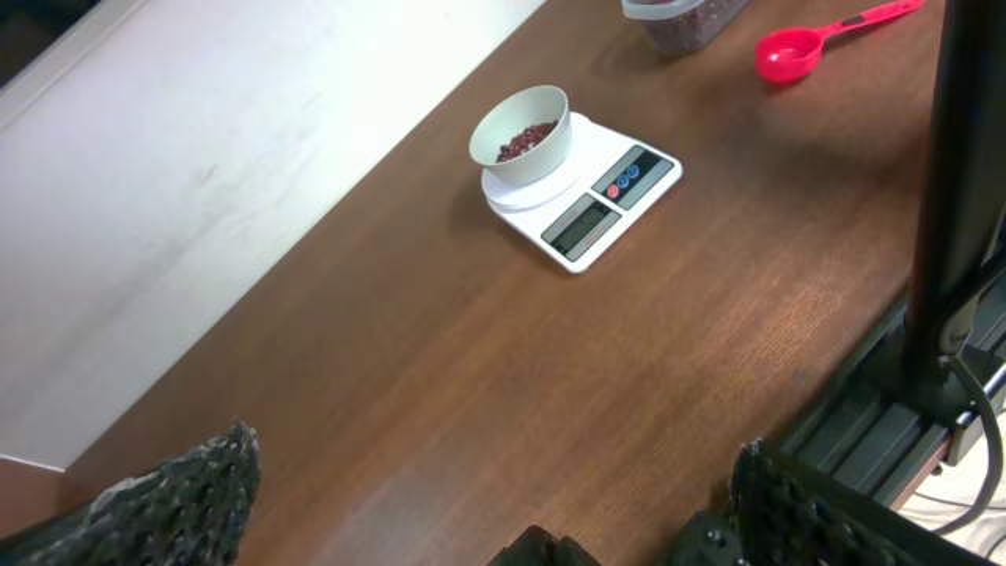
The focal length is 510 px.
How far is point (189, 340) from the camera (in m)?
0.833
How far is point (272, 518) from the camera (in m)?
0.519
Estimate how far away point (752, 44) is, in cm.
57.0
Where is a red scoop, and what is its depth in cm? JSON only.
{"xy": [788, 52], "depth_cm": 51.0}
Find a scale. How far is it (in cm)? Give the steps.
Position in the image: (574, 211)
Opposite edges: (522, 233), (622, 135)
Size in pixels = √((622 − 522)² + (233 − 135)²) = 140 px
Actual size ≈ 15.2 cm
Distance = focal length × actual size ÷ size in pixels = 510 × 15.2 ÷ 140 = 55.4 cm
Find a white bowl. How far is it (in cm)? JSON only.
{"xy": [536, 107], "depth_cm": 58.9}
